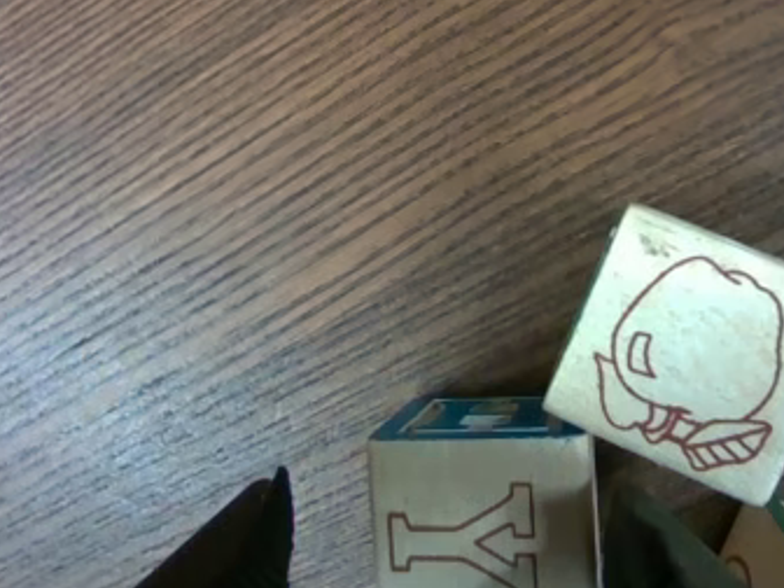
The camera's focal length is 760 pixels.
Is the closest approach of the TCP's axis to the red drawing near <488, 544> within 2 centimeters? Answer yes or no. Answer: Yes
